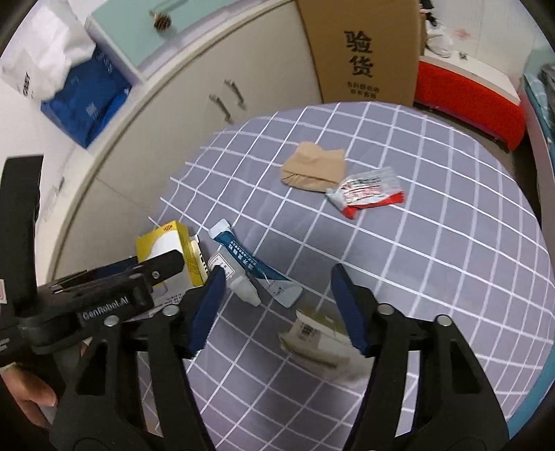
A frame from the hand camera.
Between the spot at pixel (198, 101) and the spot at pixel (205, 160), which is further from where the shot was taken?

The spot at pixel (198, 101).

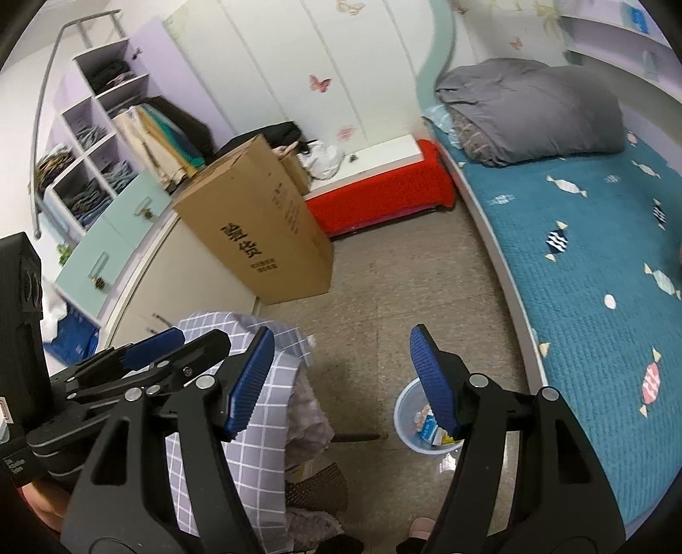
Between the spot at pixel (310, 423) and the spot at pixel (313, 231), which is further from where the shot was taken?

The spot at pixel (313, 231).

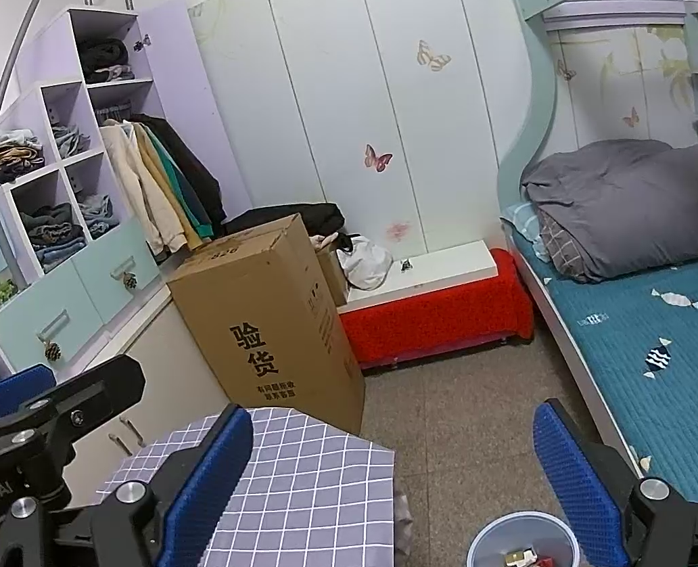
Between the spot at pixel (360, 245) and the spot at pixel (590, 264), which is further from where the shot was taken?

The spot at pixel (360, 245).

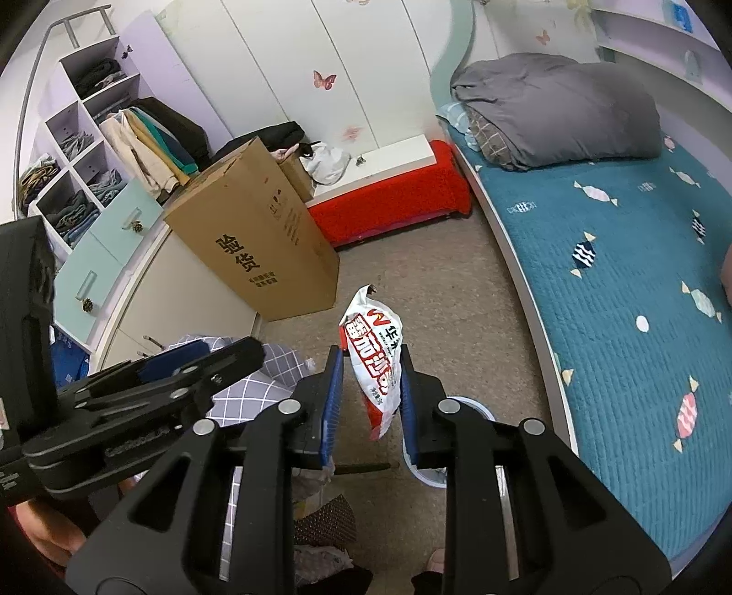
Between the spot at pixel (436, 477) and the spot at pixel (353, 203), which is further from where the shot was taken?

The spot at pixel (353, 203).

